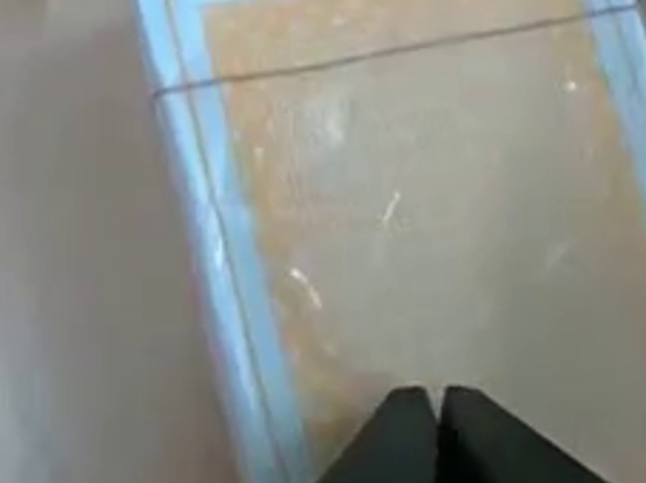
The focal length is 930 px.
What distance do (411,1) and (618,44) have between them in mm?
29

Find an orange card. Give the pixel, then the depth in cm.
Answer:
[439, 205], 11.6 cm

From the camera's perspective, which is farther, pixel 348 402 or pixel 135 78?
pixel 135 78

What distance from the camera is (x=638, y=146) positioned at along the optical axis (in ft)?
0.40

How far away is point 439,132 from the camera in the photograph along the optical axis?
0.386ft

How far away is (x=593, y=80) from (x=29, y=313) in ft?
0.27

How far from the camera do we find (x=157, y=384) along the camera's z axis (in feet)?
0.42

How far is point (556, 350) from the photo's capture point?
116mm

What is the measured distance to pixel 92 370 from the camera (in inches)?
4.97

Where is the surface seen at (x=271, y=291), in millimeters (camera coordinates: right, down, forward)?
(-6, 6, 112)

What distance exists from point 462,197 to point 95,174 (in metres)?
0.05

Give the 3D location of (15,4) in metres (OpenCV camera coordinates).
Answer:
(-0.043, -0.034, 0.135)

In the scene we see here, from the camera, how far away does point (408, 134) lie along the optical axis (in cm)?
11.7

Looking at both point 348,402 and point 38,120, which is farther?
point 38,120

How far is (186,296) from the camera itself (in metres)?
0.13

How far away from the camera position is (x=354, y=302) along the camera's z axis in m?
0.11

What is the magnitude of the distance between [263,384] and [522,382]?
3.2 centimetres
